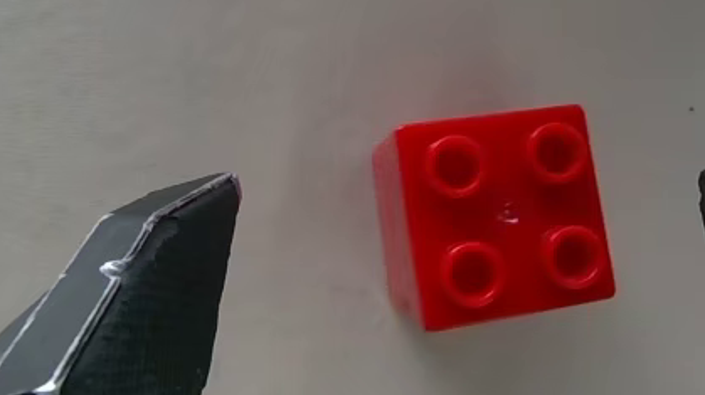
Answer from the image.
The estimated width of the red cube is 4 centimeters.
